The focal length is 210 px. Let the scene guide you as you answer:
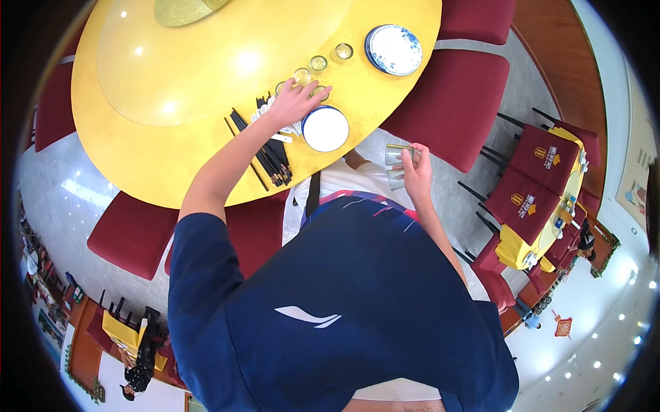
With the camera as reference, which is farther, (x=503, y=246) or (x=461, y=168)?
(x=503, y=246)

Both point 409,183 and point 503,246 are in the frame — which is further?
point 503,246

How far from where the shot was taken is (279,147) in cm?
58.0

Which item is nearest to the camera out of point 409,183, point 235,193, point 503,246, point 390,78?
point 409,183

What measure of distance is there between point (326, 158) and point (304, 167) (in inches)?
2.79

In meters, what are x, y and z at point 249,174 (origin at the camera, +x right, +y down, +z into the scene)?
(-0.280, -0.111, 0.593)

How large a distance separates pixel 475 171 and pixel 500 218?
587mm

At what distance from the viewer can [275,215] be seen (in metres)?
0.89

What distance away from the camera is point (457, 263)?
40.3cm

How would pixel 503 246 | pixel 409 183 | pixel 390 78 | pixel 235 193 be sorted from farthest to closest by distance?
pixel 503 246 → pixel 235 193 → pixel 390 78 → pixel 409 183

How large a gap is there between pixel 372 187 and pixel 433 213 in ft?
0.60

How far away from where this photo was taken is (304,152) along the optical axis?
609mm

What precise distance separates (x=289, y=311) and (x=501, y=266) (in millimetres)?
2927

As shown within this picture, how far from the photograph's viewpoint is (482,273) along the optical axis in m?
1.82

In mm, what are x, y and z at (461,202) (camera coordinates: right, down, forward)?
(1195, -86, 1862)

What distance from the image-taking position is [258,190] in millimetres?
635

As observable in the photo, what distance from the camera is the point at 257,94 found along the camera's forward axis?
19.12 inches

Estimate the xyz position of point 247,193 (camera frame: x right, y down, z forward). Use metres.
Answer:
(-0.301, -0.056, 0.633)

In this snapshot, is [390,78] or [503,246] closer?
[390,78]

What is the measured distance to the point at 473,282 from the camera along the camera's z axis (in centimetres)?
304.8

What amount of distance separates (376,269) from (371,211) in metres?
0.16

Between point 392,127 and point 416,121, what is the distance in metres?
0.16

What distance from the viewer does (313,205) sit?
1.594 feet
